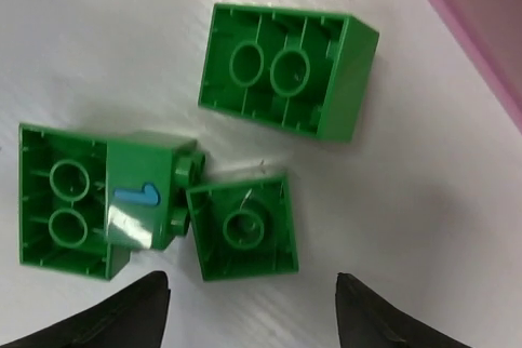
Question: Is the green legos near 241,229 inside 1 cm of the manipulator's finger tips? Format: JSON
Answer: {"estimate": false}

